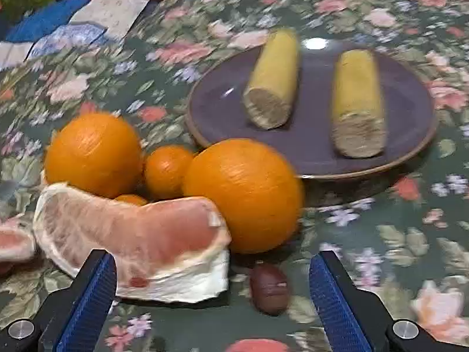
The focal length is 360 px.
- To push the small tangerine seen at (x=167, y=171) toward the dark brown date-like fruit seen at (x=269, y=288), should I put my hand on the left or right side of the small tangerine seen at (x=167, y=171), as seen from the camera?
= left
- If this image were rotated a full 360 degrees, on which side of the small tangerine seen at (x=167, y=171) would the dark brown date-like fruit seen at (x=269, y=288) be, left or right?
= right
